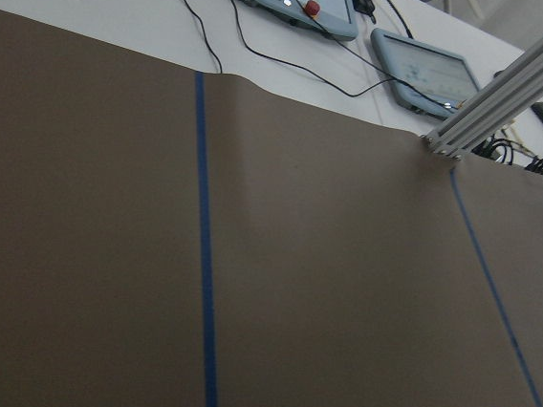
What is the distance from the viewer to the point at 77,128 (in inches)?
16.71

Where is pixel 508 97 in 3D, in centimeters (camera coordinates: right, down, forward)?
(31.3, -14.0, 59.2)

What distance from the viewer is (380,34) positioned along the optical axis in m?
0.982

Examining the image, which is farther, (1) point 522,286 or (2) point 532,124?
(2) point 532,124

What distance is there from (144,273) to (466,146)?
52.8 cm

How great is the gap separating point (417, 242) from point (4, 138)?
469 mm

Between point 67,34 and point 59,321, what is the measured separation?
12.30 inches

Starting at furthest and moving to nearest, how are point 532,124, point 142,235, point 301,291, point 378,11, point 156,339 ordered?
point 532,124 → point 378,11 → point 301,291 → point 142,235 → point 156,339

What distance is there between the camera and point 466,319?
53.7cm

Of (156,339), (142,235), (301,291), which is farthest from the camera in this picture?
(301,291)

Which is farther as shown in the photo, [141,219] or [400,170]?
[400,170]

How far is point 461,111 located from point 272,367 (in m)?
0.458

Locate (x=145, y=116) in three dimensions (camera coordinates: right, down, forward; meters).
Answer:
(-0.133, -0.092, 0.470)

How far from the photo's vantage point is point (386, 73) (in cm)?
93.1

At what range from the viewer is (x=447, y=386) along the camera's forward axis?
471 millimetres

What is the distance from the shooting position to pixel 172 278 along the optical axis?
0.391 metres

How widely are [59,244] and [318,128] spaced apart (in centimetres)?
35.7

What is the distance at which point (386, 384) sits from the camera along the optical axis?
437 millimetres

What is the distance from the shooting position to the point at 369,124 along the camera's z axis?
0.652m

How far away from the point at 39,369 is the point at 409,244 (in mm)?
424

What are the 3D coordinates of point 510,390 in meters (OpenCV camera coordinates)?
(0.276, 0.216, 0.510)

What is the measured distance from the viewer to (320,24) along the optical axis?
2.924 feet

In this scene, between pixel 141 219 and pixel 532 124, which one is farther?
pixel 532 124
